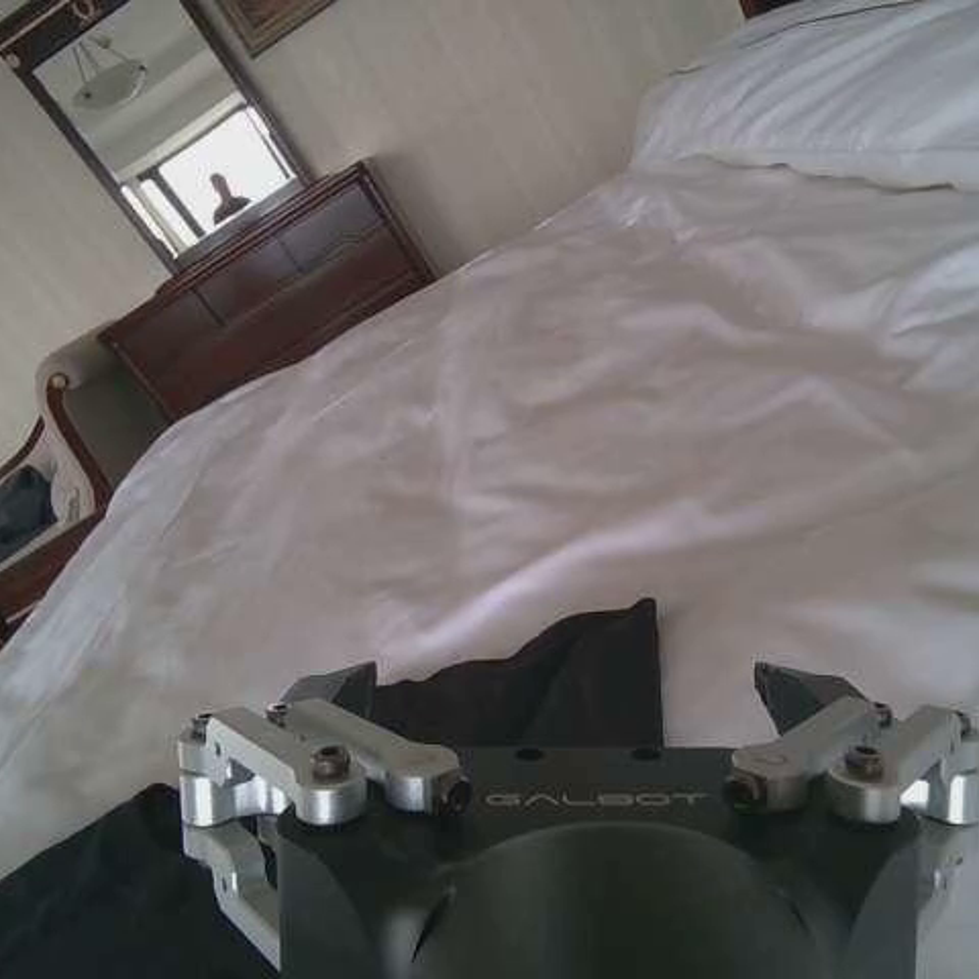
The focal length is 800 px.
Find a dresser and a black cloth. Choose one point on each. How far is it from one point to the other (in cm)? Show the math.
Dresser: at (327, 260), depth ≈ 287.7 cm
Black cloth: at (11, 514), depth ≈ 301.1 cm
Offset across the image ≈ 154.3 cm
Depth offset = 301.1 - 287.7 = 13.4 cm
Distance = sqrt(offset across the image^2 + depth offset^2) = sqrt(154.3^2 + 13.4^2) = 154.9 cm
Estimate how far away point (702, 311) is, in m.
0.660
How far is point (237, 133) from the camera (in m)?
3.051
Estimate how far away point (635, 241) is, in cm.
95.2
